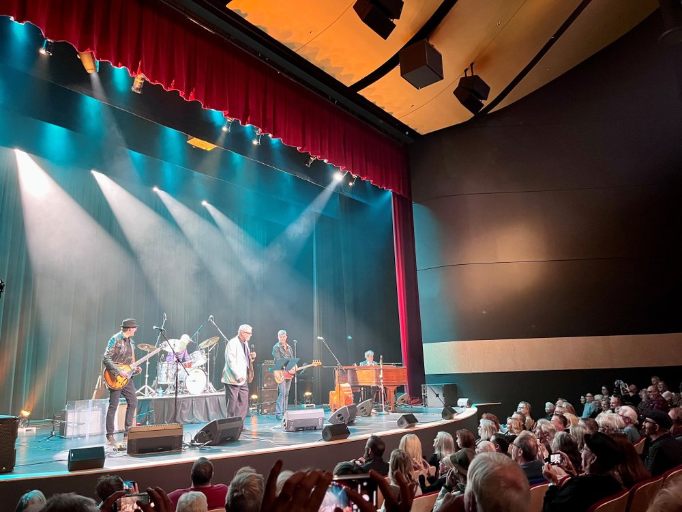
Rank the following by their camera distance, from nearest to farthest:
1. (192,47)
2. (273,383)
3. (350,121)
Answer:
(192,47)
(350,121)
(273,383)

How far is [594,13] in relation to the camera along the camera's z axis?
820 centimetres

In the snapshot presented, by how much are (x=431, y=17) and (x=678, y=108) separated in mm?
5613

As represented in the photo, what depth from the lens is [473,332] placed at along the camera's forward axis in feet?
31.0

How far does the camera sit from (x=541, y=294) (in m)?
9.39

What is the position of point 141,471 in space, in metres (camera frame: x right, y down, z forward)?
(-1.71, 1.84, 4.22)

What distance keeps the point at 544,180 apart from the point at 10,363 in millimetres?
10512

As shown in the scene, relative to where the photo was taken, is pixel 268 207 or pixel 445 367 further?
pixel 268 207

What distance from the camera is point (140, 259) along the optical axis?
36.5ft

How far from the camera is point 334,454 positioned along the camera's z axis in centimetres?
536

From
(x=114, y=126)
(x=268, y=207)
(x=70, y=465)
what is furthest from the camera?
(x=268, y=207)

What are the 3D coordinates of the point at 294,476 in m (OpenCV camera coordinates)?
(-0.10, 0.45, 1.01)

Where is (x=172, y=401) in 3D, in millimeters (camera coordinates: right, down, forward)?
(-2775, 2394, 8109)

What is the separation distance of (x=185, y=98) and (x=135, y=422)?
5047mm

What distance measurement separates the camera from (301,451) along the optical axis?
16.6ft

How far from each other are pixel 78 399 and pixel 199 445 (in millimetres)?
5367

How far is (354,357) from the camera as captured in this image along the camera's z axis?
12523 mm

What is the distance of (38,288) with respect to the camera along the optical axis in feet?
30.5

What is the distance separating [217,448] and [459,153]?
7.40m

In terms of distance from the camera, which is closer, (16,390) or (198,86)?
(198,86)

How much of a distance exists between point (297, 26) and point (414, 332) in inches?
250

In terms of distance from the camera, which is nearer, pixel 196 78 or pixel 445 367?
pixel 196 78

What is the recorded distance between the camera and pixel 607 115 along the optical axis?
31.9 ft
